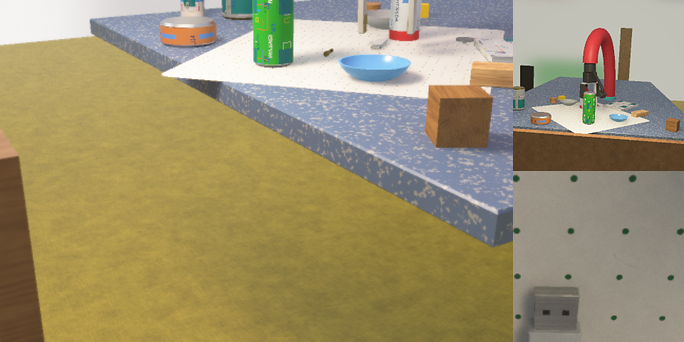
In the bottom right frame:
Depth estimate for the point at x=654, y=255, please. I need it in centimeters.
11.4 cm from the camera.

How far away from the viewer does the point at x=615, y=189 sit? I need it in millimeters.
Close to 103 mm.

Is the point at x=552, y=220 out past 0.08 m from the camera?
Yes.

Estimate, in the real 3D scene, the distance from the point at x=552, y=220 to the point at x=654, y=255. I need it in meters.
Around 0.029 m.

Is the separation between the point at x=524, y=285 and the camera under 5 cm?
No.

